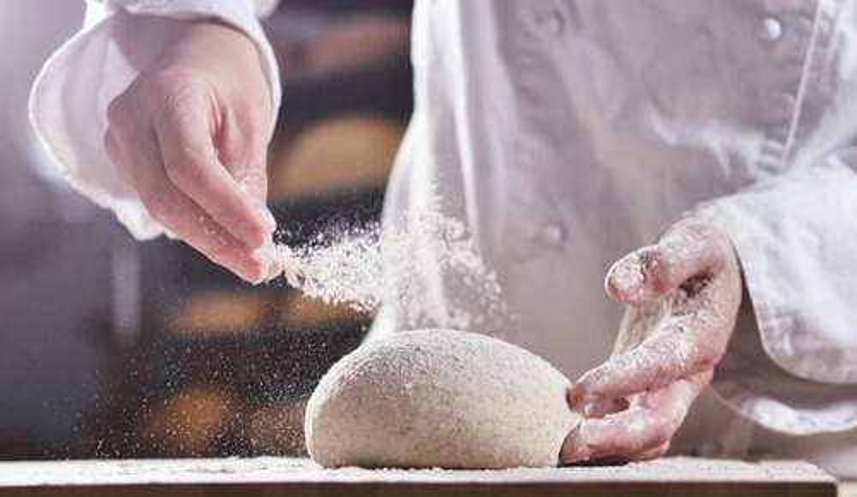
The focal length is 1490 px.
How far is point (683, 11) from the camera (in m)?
1.194
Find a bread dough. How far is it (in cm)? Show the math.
Location: (439, 405)
Endpoints: (309, 408), (566, 405)
Span in the image = sqrt((566 - 309)**2 + (408 - 405)**2) = 257 px
Actual span ~ 16.0 cm
Depth = focal length * actual span / span in the image = 1490 * 16.0 / 257 = 92.8 cm
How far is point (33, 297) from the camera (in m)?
1.041
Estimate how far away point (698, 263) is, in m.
1.048
